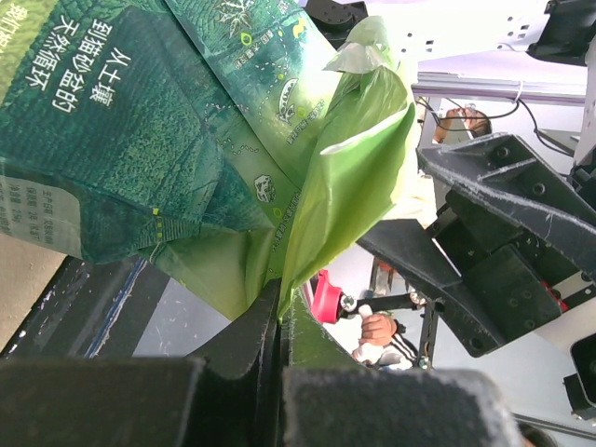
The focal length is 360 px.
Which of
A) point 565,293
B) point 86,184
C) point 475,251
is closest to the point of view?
point 86,184

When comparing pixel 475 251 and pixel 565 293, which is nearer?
pixel 565 293

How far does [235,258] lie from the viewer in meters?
0.15

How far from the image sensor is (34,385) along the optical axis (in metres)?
0.03

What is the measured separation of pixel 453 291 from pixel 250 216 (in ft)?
0.49

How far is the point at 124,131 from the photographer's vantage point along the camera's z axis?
0.412 feet

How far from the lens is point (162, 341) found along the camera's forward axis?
13.89 inches

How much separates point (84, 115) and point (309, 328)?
0.326 ft

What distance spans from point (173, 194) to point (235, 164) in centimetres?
3.3

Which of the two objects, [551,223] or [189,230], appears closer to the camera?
[189,230]

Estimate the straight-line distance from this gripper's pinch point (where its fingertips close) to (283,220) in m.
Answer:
0.03

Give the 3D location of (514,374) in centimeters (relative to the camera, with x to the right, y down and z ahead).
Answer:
(144.1, 101.5, 245.8)

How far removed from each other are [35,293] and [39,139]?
15.6 cm

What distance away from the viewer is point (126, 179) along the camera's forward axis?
12.6 cm

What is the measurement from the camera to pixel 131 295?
0.986ft

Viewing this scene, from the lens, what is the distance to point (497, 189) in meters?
0.19

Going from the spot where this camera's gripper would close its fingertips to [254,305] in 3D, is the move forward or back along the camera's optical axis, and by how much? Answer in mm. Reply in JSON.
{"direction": "back", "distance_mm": 38}

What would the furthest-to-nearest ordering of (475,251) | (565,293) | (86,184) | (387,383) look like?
(475,251) > (565,293) > (86,184) > (387,383)

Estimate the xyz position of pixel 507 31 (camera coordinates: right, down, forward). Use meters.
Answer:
(0.237, -0.227, 0.418)

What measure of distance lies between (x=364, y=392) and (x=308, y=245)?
7.4 centimetres

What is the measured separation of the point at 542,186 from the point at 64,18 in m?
0.23

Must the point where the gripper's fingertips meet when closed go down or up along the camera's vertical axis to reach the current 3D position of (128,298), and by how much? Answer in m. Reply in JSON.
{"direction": "down", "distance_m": 0.035}

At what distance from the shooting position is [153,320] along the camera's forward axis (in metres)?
0.33

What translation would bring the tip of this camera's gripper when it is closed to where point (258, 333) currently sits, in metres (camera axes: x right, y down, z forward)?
(-0.003, 0.002, -0.059)

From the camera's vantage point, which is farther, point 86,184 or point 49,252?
point 49,252

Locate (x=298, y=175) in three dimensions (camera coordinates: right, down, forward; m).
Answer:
(-0.003, -0.025, 0.177)

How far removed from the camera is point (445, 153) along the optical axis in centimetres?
19.2
